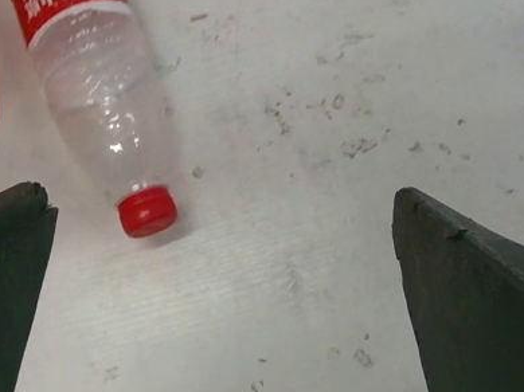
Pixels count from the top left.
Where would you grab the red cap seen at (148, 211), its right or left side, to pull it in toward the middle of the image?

right

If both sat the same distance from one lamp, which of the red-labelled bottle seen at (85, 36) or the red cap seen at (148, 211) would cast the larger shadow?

the red-labelled bottle

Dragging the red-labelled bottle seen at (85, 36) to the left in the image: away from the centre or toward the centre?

away from the centre

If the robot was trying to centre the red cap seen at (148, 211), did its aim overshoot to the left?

no

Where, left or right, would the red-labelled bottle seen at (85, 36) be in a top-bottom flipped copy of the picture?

left

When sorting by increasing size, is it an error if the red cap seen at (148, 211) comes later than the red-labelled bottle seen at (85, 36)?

yes

